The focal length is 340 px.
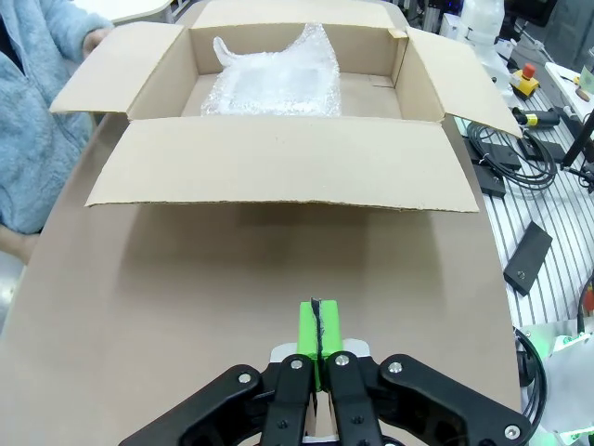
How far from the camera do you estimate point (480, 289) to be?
1.079 feet

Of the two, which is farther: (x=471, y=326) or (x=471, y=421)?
(x=471, y=326)

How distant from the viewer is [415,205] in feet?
0.820

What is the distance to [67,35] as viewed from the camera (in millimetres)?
456

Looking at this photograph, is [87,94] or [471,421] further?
[87,94]

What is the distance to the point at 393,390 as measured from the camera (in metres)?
0.090

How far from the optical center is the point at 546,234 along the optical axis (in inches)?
20.29

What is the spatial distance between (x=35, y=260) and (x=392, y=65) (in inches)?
24.75

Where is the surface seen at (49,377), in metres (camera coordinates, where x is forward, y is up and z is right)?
(0.271, -0.165, -0.271)

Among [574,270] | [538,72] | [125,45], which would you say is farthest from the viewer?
[538,72]

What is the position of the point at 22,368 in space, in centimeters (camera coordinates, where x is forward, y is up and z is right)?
(27.2, -16.4, -31.9)

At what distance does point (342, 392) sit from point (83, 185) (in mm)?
471

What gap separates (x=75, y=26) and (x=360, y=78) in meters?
0.547

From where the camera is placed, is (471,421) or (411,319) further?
(411,319)

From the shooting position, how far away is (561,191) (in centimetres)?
59.6

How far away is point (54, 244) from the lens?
1.187 feet

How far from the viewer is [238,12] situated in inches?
19.37

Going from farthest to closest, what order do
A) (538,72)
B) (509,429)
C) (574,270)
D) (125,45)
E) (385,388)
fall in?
1. (538,72)
2. (574,270)
3. (125,45)
4. (385,388)
5. (509,429)

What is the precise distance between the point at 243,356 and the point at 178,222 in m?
0.175

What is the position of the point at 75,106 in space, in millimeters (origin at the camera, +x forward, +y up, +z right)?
(324, 146, -265)

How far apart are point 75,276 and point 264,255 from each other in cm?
23.3

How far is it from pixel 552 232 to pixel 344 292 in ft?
1.692

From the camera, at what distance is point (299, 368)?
101mm
